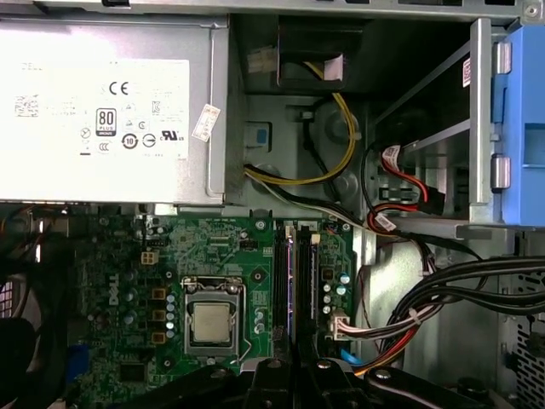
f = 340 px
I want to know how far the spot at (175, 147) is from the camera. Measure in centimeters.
14.3 cm
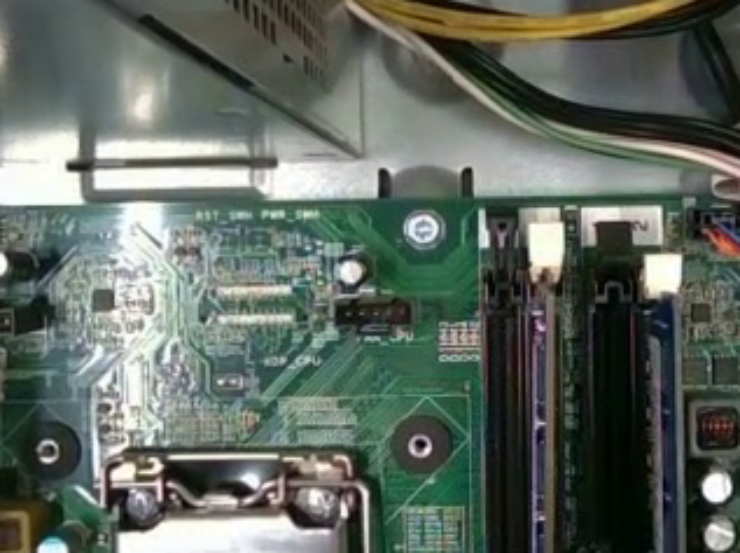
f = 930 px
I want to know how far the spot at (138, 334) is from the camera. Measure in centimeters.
19.4 cm
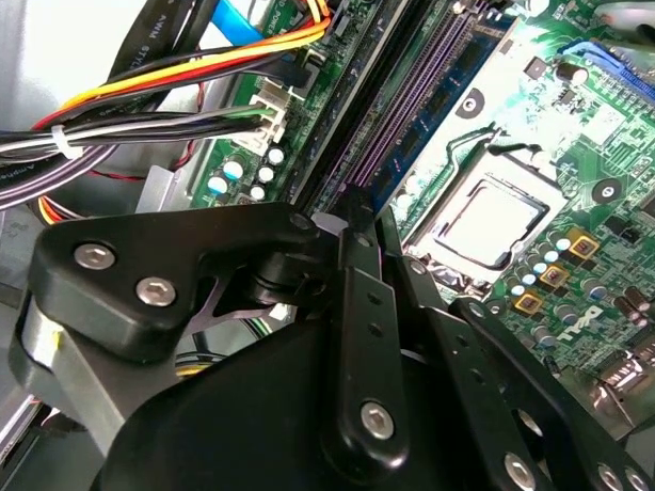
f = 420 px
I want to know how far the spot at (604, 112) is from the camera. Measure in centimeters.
16.1 cm
